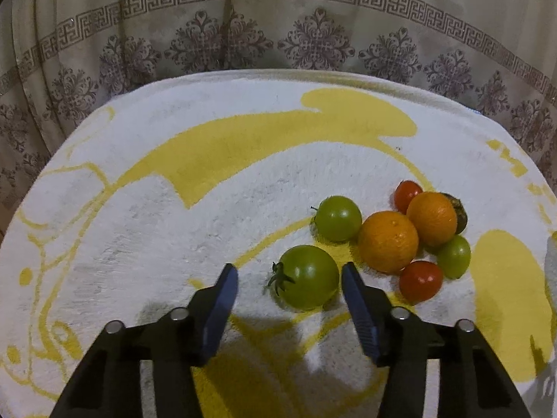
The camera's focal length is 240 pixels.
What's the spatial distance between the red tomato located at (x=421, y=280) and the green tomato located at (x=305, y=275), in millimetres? 70 mm.
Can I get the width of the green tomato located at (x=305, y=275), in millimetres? 33 mm.
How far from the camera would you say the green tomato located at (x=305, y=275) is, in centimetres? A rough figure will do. 11 cm.
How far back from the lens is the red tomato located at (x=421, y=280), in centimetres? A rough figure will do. 12 cm.
